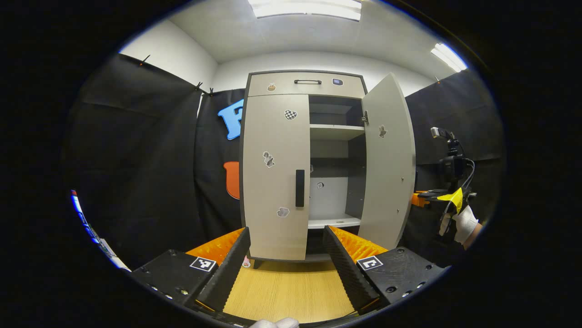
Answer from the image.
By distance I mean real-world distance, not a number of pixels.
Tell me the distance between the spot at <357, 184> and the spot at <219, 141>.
Approx. 96.0 centimetres.
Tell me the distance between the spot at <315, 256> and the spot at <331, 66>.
Approx. 179.9 centimetres.
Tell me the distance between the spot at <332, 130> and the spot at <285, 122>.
Approx. 19.5 centimetres.
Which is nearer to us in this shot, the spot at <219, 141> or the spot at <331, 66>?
The spot at <219, 141>.
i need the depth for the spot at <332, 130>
Approx. 55.7 centimetres.
